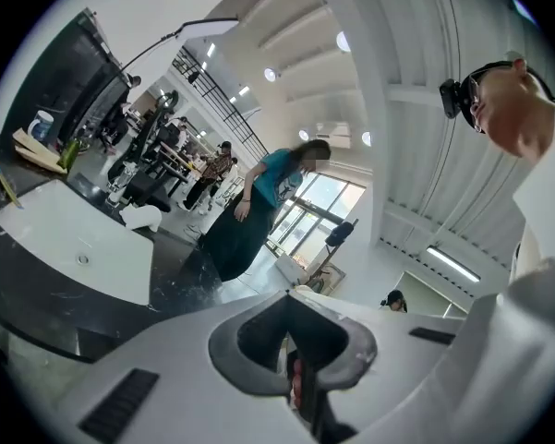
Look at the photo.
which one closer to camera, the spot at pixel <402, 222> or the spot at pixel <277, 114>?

spot at pixel <402, 222>

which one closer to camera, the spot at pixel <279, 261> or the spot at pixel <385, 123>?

spot at pixel <385, 123>

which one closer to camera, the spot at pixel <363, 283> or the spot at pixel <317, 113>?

spot at pixel <363, 283>

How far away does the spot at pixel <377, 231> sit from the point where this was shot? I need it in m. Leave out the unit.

2.76

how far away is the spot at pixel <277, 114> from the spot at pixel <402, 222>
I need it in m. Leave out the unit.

5.85

